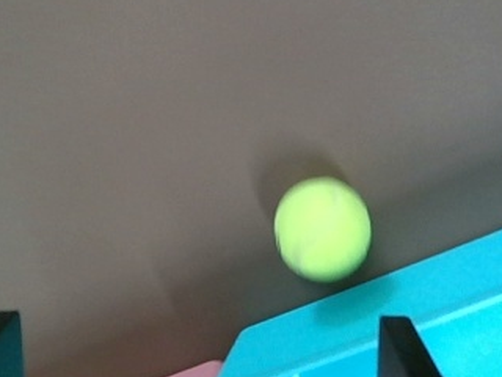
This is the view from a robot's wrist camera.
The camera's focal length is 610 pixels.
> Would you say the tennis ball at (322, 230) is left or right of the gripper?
The tennis ball at (322, 230)? right.
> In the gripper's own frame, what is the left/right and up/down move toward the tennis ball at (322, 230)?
Move 6.6 centimeters right and 5.3 centimeters down.
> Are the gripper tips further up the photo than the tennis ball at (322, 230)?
No.
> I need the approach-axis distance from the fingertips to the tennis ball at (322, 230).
Estimated 24.8 centimeters.
